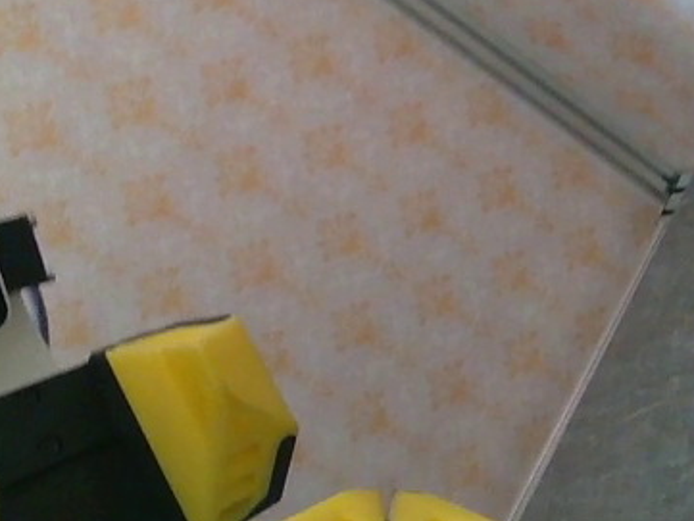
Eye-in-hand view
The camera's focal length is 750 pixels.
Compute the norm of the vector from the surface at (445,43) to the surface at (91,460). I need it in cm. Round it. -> It's about 69 centimeters.
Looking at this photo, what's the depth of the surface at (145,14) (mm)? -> I'd estimate 746 millimeters.
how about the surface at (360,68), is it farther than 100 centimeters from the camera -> no
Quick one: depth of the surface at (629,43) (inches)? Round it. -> 27 inches or so.
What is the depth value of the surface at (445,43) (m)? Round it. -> About 0.81 meters from the camera.
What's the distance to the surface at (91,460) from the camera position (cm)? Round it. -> Around 21 centimeters.
